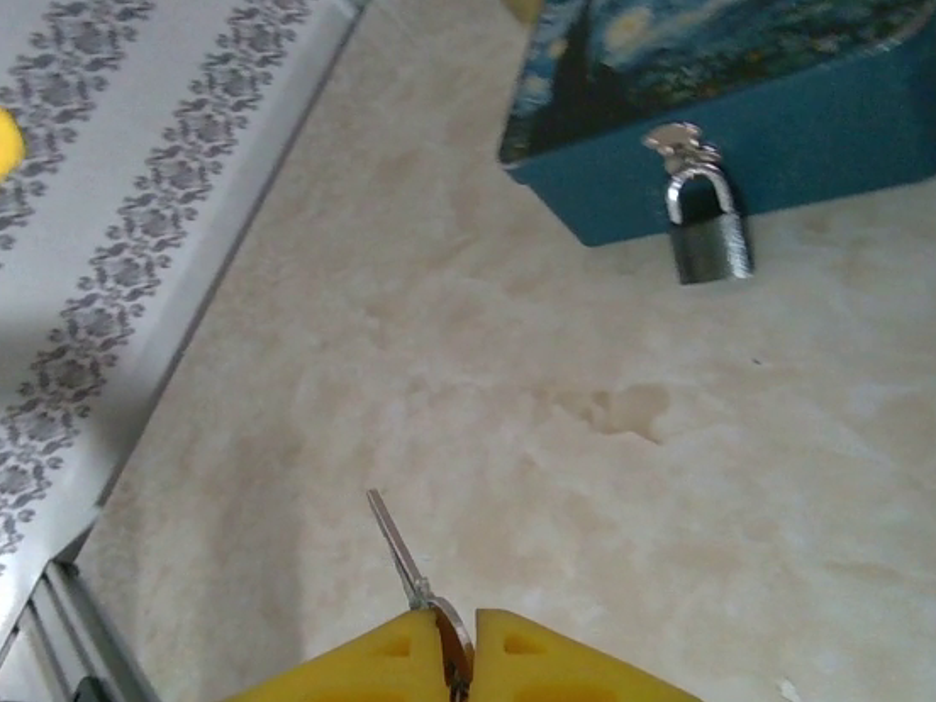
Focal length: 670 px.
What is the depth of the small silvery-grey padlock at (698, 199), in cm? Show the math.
Actual size: about 6.8 cm
Opposite edges: (679, 123), (718, 278)
Size in the image = sqrt((718 - 679)^2 + (278 - 123)^2) = 160 px
Distance from the camera = focal length * actual size / size in the image = 670 * 6.8 / 160 = 28.5 cm
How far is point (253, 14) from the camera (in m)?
0.731
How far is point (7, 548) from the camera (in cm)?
66.7
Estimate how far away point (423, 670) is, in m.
0.073
